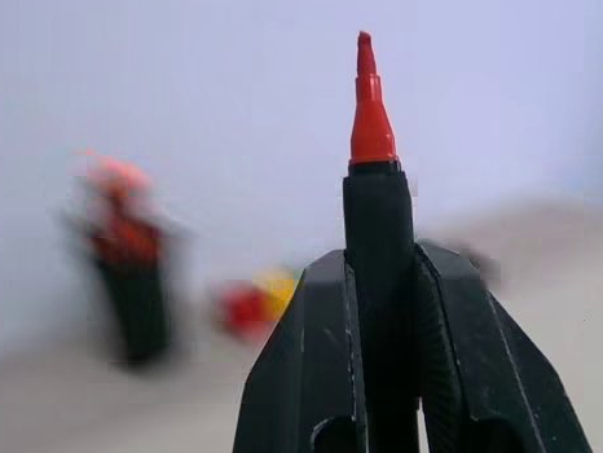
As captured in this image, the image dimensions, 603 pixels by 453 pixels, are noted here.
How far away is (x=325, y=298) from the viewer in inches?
2.97

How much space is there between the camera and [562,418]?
59mm

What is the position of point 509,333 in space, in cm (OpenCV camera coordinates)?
(2.8, 1.5, 6.8)

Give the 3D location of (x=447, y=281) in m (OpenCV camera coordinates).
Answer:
(0.022, 0.008, 0.076)

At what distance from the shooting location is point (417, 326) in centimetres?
8.6

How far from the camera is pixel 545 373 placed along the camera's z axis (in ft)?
0.208

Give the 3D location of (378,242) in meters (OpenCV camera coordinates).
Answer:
(0.014, 0.003, 0.090)

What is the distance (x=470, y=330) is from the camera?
2.64 inches

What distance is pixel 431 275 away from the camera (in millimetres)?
80

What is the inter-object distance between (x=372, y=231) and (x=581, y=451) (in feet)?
0.153

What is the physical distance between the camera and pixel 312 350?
67 mm

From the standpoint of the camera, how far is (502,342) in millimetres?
66

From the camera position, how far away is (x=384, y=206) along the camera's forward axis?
0.091 metres
